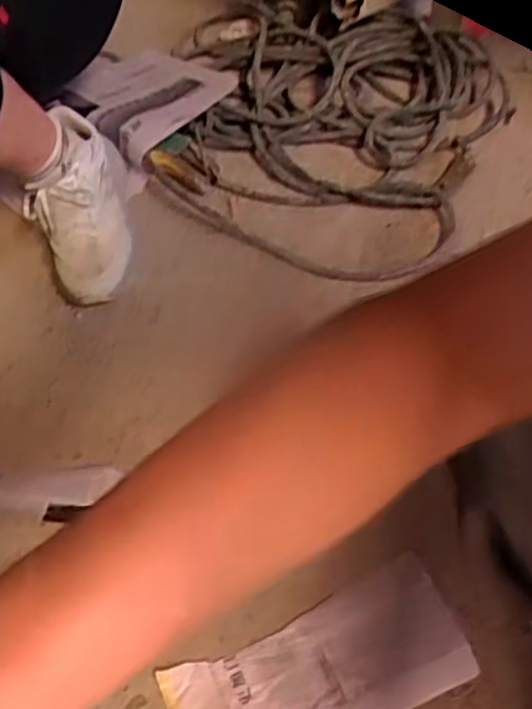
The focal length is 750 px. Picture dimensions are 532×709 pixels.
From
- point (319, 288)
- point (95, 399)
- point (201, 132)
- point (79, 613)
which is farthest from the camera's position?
point (201, 132)

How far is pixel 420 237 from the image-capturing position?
100.6 centimetres

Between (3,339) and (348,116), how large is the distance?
59.4 cm

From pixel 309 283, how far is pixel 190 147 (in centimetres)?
28.0

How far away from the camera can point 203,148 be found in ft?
3.535

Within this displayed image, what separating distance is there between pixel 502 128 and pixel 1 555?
0.902 meters

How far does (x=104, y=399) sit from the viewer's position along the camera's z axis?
0.861 meters

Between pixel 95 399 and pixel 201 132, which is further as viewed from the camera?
pixel 201 132

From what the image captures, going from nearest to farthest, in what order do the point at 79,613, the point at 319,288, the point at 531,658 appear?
the point at 79,613 → the point at 531,658 → the point at 319,288

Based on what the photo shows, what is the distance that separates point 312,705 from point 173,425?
34.4 centimetres

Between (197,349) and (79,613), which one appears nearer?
(79,613)

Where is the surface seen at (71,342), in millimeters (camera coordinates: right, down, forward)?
(-237, -15, 908)

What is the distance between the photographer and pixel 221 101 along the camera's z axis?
1098mm

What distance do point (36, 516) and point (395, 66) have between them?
33.45 inches

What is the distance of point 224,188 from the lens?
1.045m

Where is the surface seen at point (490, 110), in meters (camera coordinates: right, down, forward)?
(0.339, -0.368, 1.152)

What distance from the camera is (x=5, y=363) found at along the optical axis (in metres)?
0.904

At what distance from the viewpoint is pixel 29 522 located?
78.2cm

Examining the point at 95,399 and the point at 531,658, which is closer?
the point at 531,658

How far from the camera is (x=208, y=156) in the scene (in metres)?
1.073

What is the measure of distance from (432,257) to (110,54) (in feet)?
1.905

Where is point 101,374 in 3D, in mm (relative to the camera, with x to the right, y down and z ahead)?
(-196, 24, 883)

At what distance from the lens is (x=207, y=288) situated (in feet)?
3.221
